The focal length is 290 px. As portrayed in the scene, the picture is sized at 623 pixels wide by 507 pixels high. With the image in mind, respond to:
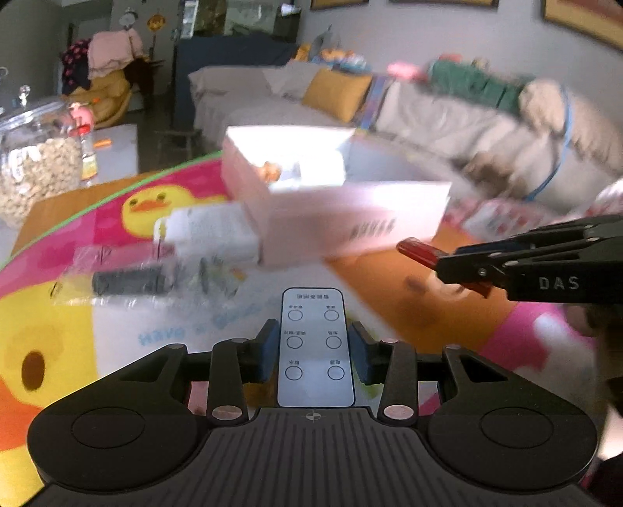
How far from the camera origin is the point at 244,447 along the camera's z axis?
0.05 m

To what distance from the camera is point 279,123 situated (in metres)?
1.11

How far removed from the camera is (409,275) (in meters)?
0.27

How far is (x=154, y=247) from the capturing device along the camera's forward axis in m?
0.21

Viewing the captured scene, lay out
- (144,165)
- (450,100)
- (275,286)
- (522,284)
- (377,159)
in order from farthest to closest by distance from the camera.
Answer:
(144,165) → (450,100) → (377,159) → (275,286) → (522,284)

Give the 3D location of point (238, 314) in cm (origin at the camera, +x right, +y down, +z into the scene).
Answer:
(-5.2, 4.0, 19.8)

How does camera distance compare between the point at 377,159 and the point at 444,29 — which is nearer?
the point at 377,159

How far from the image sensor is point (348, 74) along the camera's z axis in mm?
1269

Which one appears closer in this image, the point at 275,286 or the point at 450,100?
the point at 275,286

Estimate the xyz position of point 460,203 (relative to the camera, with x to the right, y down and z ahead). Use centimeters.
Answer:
(34.4, -12.5, 60.8)

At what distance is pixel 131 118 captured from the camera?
105.54 inches

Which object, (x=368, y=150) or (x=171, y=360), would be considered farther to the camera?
(x=368, y=150)

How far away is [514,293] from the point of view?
0.12m

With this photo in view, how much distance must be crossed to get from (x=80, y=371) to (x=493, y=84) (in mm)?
1194

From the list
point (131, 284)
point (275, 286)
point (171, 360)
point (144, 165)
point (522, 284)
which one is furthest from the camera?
point (144, 165)

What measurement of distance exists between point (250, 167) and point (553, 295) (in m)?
0.24

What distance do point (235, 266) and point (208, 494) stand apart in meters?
0.21

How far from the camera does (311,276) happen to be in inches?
9.66

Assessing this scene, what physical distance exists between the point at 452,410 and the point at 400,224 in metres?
0.24

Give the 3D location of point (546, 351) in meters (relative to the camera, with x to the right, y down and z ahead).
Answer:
(0.216, 0.087, 0.193)

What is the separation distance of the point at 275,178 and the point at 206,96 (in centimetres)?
169.2

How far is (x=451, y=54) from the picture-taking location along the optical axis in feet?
3.38

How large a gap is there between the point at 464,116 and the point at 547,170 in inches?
14.71
